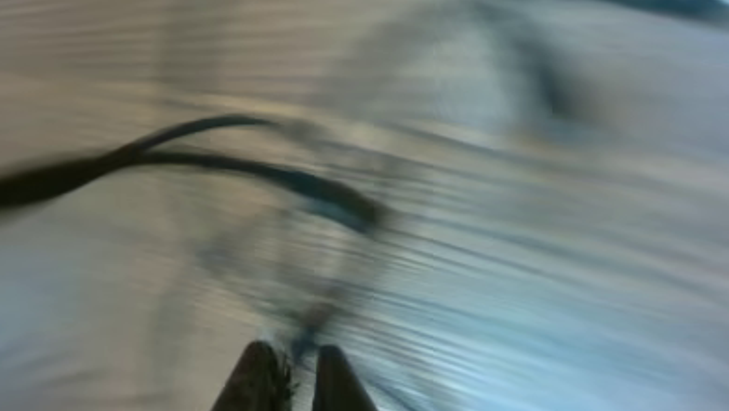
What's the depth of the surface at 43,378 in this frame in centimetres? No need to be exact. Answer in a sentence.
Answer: That's 37 cm.
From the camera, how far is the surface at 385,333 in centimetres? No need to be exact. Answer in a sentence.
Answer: The depth is 27 cm.
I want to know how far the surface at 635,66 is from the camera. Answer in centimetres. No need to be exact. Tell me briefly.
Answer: About 21 cm from the camera.
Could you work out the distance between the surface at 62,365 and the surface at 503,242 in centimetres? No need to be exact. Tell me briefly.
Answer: Approximately 28 cm.
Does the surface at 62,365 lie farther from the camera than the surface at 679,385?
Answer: Yes
